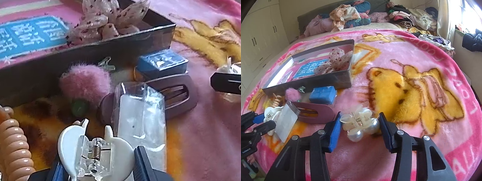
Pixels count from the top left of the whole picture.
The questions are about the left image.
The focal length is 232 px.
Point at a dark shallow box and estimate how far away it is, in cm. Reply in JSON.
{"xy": [10, 92], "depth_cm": 16.0}
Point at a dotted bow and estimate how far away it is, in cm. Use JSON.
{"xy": [108, 17], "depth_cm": 26.1}
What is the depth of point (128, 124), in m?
0.14
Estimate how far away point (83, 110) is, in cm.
16.8
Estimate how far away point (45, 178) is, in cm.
9.1
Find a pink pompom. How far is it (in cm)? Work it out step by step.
Location: (85, 84)
Edges: (62, 74), (109, 93)
Apparent size = √((109 - 62)² + (93 - 74)²) = 51 px
True size ≈ 3.7 cm
Distance = focal length × true size / apparent size = 232 × 3.7 / 51 = 16.8 cm
